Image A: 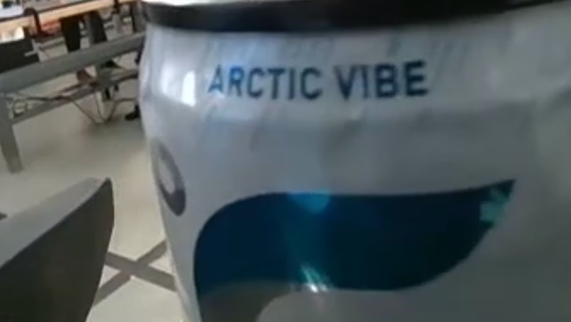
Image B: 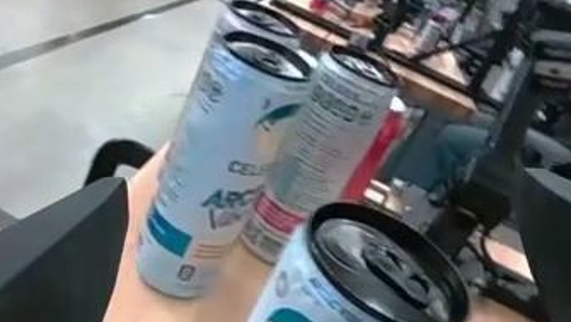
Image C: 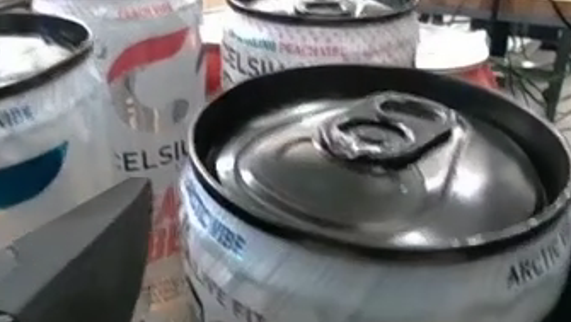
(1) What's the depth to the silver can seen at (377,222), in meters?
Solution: 0.07 meters.
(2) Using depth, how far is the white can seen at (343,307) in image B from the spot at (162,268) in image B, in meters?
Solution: 0.20 meters.
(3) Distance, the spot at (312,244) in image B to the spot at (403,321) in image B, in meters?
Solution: 0.03 meters.
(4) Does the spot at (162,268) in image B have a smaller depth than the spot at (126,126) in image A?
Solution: Yes.
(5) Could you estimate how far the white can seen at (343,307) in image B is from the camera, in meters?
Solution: 0.15 meters.
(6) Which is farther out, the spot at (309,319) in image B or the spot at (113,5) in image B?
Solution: The spot at (113,5) in image B.
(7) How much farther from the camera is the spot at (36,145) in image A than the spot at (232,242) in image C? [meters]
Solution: 3.23 meters.
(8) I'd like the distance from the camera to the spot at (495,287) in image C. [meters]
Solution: 0.07 meters.
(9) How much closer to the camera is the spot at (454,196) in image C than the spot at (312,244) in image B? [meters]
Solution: 0.09 meters.
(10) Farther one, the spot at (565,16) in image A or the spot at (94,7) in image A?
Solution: The spot at (94,7) in image A.
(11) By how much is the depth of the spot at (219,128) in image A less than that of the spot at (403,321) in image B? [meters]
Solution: 0.09 meters.
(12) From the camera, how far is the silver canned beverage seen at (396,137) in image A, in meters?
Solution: 0.06 meters.
